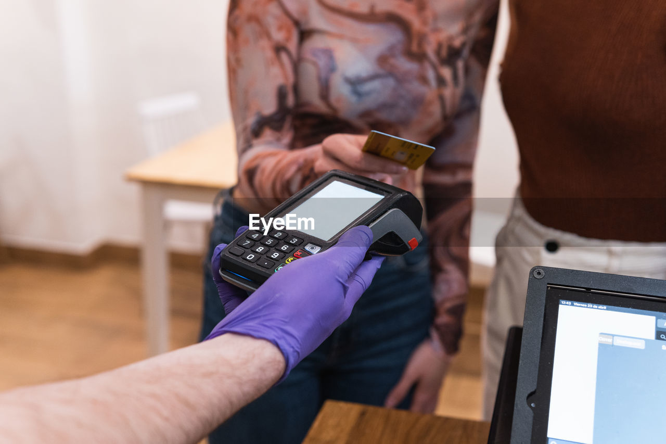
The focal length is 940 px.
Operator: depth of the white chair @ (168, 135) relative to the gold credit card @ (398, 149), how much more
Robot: approximately 2.186 m
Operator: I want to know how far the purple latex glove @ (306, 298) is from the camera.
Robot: approximately 0.837 m
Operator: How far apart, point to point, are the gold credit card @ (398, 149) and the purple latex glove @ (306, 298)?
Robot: approximately 0.196 m
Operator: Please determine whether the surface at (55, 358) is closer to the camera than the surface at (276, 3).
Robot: no
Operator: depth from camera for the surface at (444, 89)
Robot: approximately 1.249 m
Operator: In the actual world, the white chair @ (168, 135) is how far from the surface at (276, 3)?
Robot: approximately 2.007 m
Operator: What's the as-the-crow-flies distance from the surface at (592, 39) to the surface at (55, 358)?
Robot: approximately 2.052 m
